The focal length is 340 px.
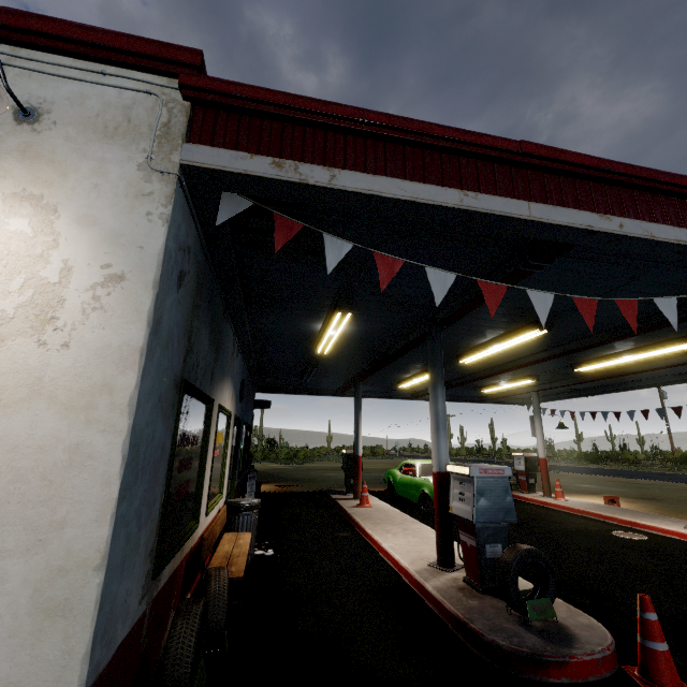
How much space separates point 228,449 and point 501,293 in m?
5.69

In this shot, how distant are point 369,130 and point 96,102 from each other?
2111mm

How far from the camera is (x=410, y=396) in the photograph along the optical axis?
16.5m

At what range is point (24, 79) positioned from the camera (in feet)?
8.20

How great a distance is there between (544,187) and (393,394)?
1365 cm

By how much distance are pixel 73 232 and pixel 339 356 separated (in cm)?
765

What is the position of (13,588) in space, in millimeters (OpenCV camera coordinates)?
(-1684, 1251, 1752)

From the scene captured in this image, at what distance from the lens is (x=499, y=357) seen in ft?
30.8

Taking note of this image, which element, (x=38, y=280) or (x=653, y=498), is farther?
(x=653, y=498)

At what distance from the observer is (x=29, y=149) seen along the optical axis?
237 centimetres

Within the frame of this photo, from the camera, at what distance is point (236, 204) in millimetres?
2979

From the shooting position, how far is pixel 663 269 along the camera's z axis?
15.0ft

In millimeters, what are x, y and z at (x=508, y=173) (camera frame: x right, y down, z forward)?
(1564, -1615, 3260)

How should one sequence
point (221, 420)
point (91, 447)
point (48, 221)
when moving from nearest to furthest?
1. point (91, 447)
2. point (48, 221)
3. point (221, 420)

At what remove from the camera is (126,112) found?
2596mm

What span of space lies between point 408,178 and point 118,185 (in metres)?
2.26

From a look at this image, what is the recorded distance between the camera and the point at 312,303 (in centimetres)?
592

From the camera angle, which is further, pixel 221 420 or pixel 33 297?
pixel 221 420

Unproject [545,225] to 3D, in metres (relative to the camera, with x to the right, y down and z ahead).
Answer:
(1.89, -1.10, 3.21)

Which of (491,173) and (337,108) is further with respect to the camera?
(491,173)

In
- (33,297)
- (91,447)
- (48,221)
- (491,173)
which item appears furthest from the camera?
(491,173)

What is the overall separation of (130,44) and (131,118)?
628 millimetres

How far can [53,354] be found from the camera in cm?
207
